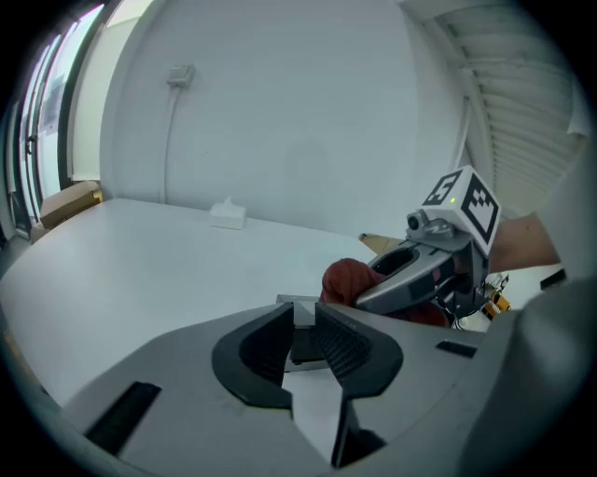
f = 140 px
depth from camera for the small white box near [228, 215]
Measure in centimeters. Format: JSON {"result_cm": 37.0}
which one closer to camera, the surface at [382, 244] or the cloth near [349, 279]? Format: JSON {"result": "cloth near [349, 279]"}
What's the camera's distance to the surface at [324, 194]? Measure in centimeters. Format: JSON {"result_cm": 63.5}
Report the depth value at the surface at [264, 119]. Measure in centimeters. Format: JSON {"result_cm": 41.9}
What's the camera depth reading for the surface at [234, 245]? Measure in centimeters. Format: JSON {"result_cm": 33.4}
Please estimate how far the cloth near [349, 279] lies from the small white box near [228, 215]. Measure in centimeters. Format: JSON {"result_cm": 36.4}
